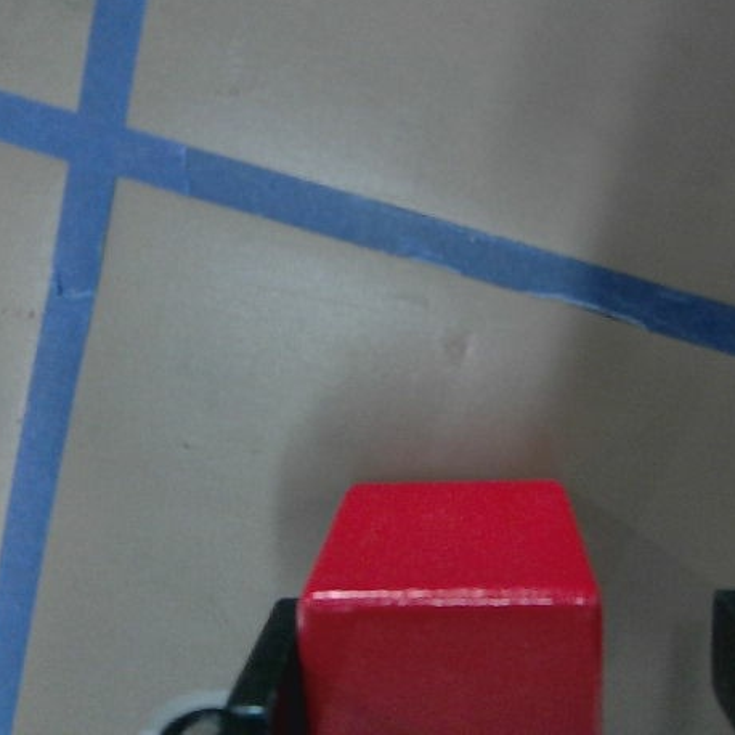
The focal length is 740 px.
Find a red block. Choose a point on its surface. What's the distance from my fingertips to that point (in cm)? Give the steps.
Where the fingertips would meet: pixel (509, 619), depth ≈ 16.0 cm
Red block: pixel (450, 607), depth ≈ 11.9 cm
Forward = object depth - fingertip depth = 11.9 - 16.0 = -4.1 cm
Right of the fingertips ≈ -1.3 cm
Down from the fingertips ≈ -1.7 cm
Total distance = √(forward² + right² + down²) = √((-4.1)² + (-1.3)² + (-1.7)²) = 4.6 cm
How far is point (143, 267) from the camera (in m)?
0.16
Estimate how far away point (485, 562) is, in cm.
12.9
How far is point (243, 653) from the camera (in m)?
0.18
